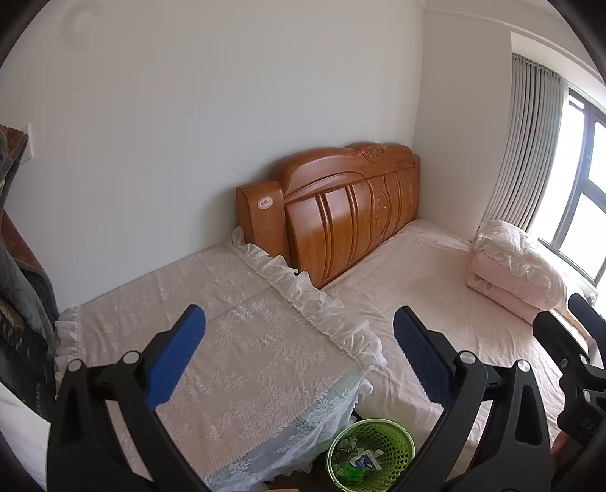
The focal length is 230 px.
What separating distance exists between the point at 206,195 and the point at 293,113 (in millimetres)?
434

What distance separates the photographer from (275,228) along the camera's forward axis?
30.89 inches

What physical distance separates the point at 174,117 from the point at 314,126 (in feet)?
1.802

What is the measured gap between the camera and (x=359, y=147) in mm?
1020

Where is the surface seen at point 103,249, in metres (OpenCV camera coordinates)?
(-0.565, 0.008, 0.496)

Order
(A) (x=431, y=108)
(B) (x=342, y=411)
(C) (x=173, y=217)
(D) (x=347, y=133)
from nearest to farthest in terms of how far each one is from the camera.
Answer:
(B) (x=342, y=411) → (C) (x=173, y=217) → (D) (x=347, y=133) → (A) (x=431, y=108)

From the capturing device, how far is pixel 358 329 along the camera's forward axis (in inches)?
19.16

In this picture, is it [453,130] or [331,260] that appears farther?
[453,130]

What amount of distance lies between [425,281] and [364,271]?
0.354 metres

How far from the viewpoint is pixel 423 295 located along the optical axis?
3.397ft

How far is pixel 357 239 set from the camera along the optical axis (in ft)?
3.629

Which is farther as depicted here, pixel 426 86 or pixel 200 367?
pixel 426 86

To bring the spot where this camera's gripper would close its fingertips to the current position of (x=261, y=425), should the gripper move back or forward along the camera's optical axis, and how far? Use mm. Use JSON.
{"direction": "forward", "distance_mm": 184}

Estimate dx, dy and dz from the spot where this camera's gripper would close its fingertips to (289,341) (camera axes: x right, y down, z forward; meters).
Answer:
(-0.021, 0.170, 0.345)

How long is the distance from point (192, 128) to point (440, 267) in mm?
1411

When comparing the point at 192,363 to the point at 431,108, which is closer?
the point at 192,363

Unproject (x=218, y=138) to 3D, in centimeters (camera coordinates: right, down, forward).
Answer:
(-24.4, -32.8, 62.1)

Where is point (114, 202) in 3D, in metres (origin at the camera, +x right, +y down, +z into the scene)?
(-0.503, -0.120, 0.481)

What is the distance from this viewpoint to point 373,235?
4.017 ft

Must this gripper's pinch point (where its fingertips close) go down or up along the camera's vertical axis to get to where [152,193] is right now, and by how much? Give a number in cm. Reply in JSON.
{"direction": "up", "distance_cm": 18.5}

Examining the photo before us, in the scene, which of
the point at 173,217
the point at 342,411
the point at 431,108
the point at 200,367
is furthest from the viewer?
the point at 431,108

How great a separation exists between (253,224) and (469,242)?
1662mm

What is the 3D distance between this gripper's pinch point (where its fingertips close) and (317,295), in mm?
463

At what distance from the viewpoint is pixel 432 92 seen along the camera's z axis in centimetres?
126.0

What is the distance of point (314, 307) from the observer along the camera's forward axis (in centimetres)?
54.9

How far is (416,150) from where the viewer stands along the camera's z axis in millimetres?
1568

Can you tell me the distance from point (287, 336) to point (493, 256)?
1.121 metres
